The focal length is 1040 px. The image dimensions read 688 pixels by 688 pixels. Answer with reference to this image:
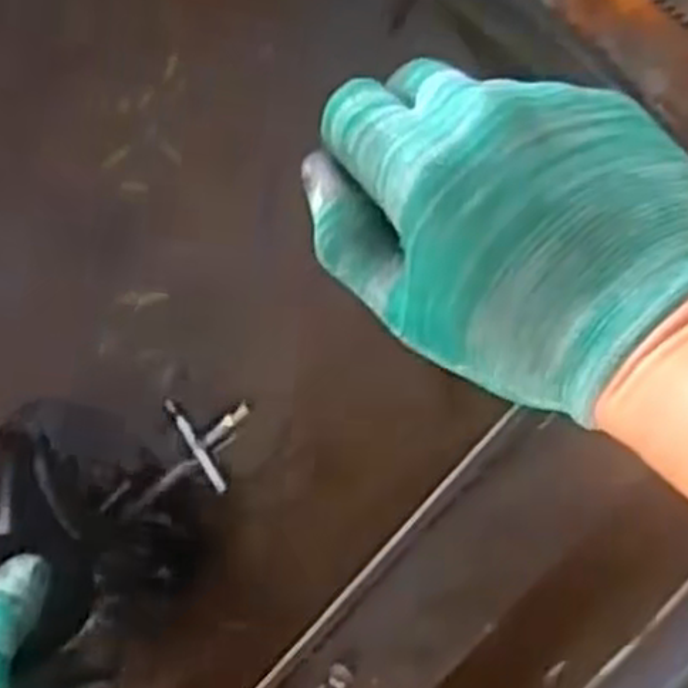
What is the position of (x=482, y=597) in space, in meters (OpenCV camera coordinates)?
(0.052, 0.095, 0.388)

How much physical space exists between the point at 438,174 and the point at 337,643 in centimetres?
20.0

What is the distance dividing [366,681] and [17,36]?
0.387 m

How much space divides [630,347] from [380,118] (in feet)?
0.330

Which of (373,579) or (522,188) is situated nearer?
(522,188)

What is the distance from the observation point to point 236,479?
50.0cm

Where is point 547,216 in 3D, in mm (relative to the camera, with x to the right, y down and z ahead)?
(57, -36, 288)

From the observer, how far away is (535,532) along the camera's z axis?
0.380 metres

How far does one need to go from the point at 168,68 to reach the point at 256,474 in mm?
244

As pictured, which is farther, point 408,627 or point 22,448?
point 22,448

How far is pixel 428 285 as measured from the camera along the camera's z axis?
303mm

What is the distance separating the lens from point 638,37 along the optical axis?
36.5cm

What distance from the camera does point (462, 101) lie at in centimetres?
30.3

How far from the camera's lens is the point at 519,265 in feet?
0.954

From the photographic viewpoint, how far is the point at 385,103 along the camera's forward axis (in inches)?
12.38

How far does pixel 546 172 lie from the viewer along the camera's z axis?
0.290 m

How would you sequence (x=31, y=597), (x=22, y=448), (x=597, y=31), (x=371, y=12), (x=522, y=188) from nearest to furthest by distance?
(x=522, y=188)
(x=597, y=31)
(x=31, y=597)
(x=22, y=448)
(x=371, y=12)

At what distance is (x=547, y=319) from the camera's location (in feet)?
0.961

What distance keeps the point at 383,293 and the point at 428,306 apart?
2.2 centimetres

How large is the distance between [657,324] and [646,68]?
0.422 ft

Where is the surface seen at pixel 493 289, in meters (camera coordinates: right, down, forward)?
(0.043, -0.016, 0.295)

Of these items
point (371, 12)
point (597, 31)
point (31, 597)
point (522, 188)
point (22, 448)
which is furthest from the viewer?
point (371, 12)

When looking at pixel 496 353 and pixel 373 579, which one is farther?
pixel 373 579
